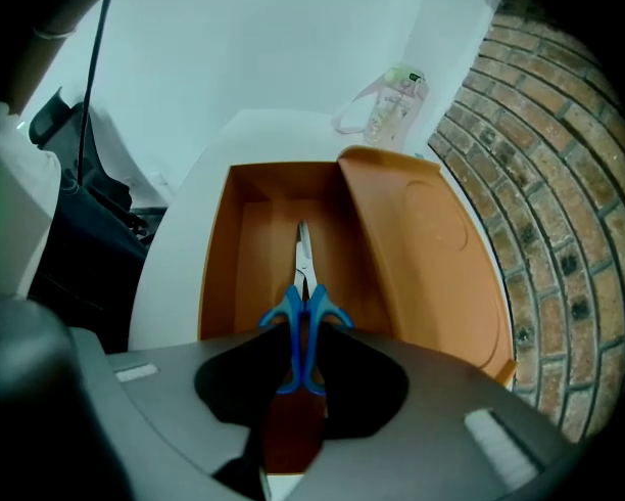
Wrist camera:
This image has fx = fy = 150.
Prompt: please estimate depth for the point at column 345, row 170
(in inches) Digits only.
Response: 5.2

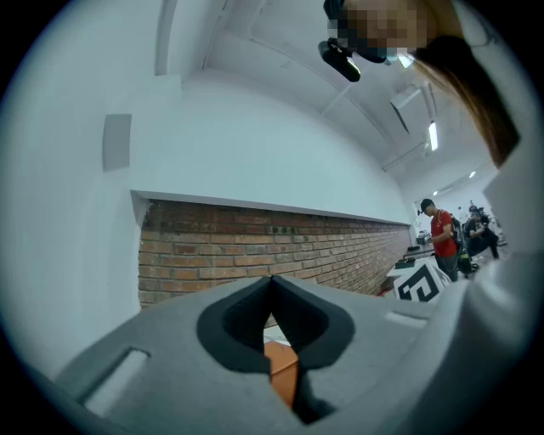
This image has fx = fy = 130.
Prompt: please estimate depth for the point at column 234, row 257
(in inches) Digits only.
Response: 25.0

